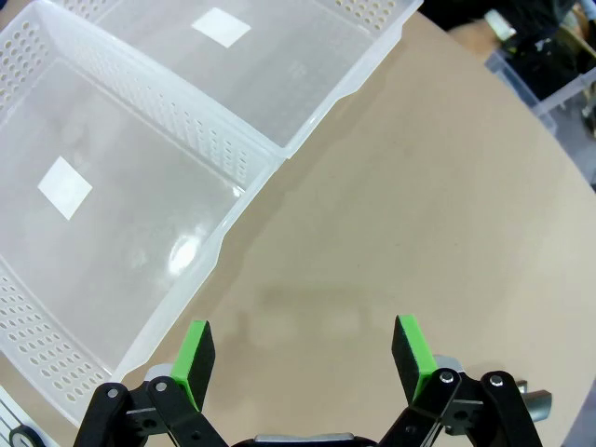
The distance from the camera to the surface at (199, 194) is 10.1 in.
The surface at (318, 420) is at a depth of 9.8 in.
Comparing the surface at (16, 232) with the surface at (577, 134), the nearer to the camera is the surface at (16, 232).
